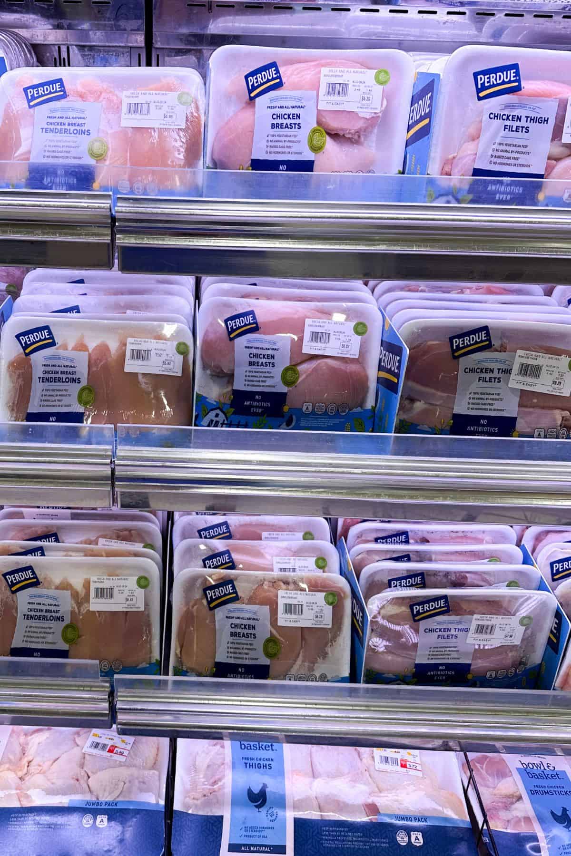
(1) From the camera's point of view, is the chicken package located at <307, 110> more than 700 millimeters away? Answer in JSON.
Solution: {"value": true}
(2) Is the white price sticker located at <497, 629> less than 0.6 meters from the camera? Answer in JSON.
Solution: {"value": false}
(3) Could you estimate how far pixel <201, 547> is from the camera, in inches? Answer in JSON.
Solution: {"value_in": 52.1}
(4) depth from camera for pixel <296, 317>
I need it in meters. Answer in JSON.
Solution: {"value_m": 1.259}
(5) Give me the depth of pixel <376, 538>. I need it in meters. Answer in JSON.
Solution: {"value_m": 1.377}
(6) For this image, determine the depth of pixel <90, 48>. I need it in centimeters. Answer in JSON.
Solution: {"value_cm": 140.8}
